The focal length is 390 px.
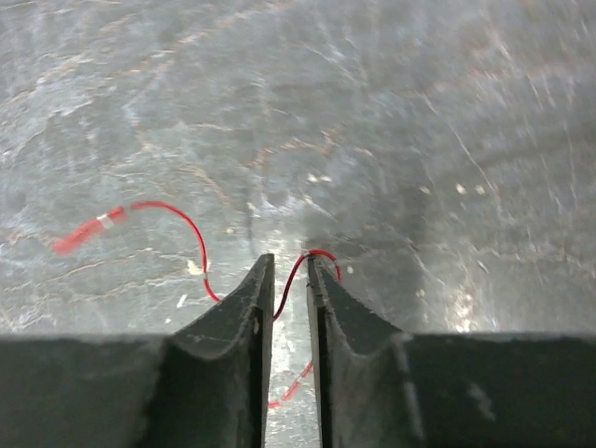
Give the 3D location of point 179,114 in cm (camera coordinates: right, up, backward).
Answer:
(-5.7, 5.3, -18.7)

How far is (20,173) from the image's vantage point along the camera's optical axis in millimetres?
215

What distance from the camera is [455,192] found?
15.6 centimetres

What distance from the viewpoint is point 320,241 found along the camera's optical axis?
0.171 metres

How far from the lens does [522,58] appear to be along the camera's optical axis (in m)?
0.148

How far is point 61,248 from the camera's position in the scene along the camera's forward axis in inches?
8.24

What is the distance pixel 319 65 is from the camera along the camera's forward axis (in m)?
0.168

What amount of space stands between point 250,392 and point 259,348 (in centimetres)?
1.7

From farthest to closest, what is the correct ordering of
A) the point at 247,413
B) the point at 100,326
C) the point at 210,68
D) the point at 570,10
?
the point at 100,326 > the point at 210,68 > the point at 570,10 > the point at 247,413

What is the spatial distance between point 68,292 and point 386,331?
19.3cm

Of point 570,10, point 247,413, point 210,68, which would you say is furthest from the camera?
point 210,68

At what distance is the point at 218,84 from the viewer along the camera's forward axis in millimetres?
181

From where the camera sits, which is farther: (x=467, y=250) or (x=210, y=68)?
(x=210, y=68)

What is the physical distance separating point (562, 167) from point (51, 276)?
24.8 centimetres

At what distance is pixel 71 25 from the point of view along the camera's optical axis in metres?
0.202

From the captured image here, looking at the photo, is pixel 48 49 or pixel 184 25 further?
pixel 48 49

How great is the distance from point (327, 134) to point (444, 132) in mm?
48

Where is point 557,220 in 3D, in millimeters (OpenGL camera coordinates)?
(98, 1, -147)

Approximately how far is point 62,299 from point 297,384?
13.5 cm

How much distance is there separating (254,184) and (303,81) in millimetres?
50

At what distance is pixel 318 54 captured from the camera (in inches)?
6.62

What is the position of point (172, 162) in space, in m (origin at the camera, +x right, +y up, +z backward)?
(-0.061, 0.030, -0.189)

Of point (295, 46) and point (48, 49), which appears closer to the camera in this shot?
point (295, 46)
